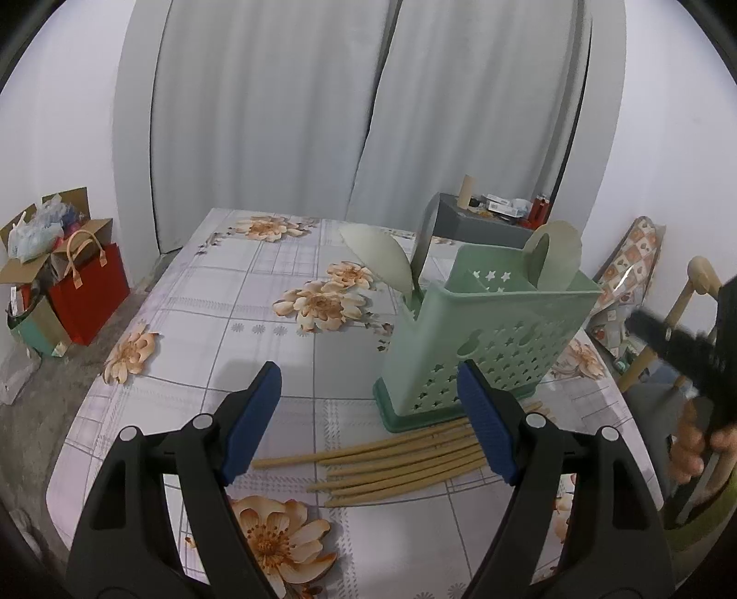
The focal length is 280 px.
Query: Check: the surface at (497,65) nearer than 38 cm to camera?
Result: no
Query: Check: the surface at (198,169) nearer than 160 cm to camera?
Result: yes
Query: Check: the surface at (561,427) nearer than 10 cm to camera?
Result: no
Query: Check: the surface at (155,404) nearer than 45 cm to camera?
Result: yes
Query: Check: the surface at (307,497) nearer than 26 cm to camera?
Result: yes
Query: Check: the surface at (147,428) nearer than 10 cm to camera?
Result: no
